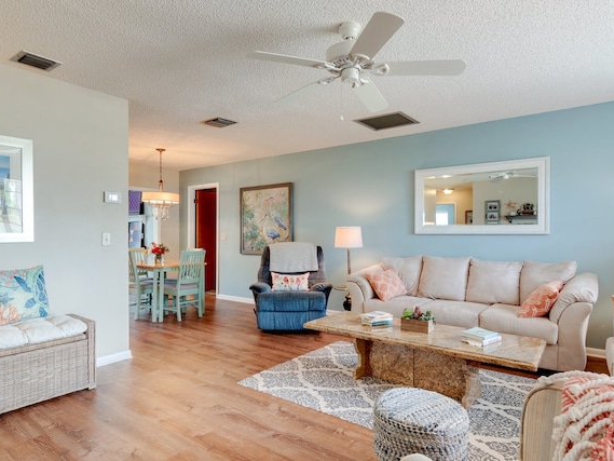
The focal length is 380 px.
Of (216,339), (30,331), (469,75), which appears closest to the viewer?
(30,331)

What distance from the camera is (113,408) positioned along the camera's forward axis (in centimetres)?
257

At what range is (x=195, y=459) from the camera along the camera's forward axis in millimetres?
2000

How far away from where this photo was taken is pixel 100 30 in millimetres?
2346

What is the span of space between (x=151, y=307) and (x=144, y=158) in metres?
2.53

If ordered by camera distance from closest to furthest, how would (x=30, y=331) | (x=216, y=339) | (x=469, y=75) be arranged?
(x=30, y=331)
(x=469, y=75)
(x=216, y=339)

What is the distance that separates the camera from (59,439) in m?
2.17

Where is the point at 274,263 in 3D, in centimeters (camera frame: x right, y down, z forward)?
(-44, 45, 514)

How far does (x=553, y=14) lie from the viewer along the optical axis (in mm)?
2223

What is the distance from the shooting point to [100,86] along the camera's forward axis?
324 cm

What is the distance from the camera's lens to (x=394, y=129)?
4.67 meters

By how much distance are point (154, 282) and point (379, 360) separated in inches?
132

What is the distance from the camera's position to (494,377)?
3.19 meters

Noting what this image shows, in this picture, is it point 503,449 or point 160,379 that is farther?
point 160,379

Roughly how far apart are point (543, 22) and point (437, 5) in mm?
702

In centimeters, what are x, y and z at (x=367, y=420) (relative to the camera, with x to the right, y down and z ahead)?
(38, 120, 242)

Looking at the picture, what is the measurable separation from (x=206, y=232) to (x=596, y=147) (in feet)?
20.8

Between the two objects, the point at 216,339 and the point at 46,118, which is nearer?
the point at 46,118

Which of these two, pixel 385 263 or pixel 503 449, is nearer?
pixel 503 449

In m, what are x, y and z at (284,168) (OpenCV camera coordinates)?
(-0.37, -0.99, 6.15)

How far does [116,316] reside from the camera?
3.51 meters

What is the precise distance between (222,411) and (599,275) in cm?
371

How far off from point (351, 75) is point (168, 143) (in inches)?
147
